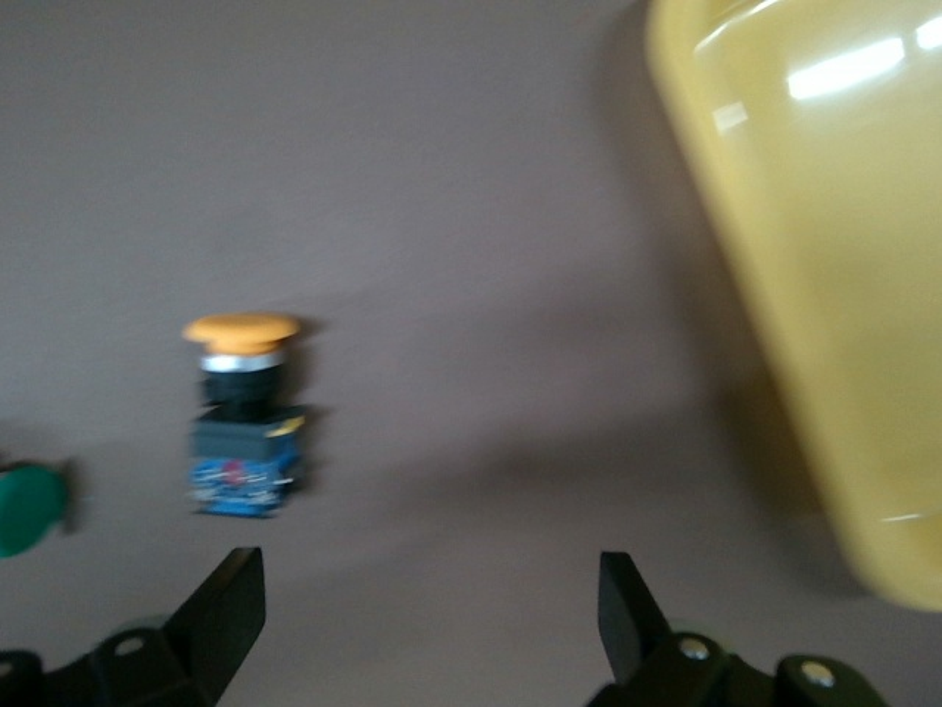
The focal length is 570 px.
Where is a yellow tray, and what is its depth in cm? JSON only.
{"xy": [802, 102], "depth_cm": 21.8}
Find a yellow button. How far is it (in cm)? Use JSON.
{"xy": [240, 332], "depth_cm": 21.4}
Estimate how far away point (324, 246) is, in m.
0.238
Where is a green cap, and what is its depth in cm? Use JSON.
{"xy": [31, 489], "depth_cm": 24.2}
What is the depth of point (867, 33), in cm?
21.4
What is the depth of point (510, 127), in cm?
22.7
